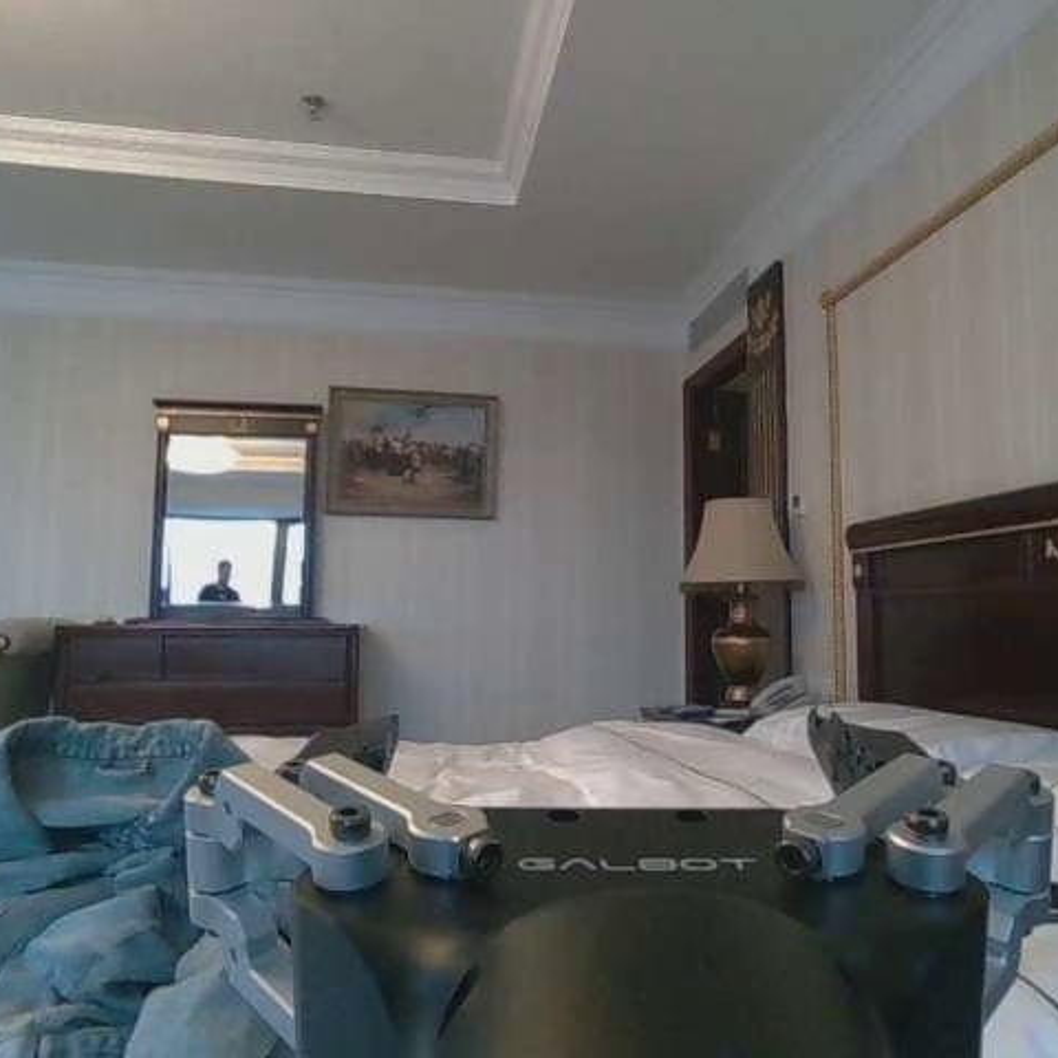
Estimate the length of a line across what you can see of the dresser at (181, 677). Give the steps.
Real span ~ 115.5 cm
Edge pixels: (56, 677), (358, 677)
Span in the image = 358 - 56 = 302 px
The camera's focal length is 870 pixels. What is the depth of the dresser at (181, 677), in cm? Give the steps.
Distance = focal length * real span / span in the image = 870 * 115.5 / 302 = 332.7 cm
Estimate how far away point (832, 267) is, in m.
2.917
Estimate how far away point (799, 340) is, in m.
3.153
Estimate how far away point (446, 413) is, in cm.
420.6
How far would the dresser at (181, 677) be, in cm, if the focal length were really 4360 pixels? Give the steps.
Distance = focal length * real span / span in the image = 4360 * 115.5 / 302 = 1667.5 cm
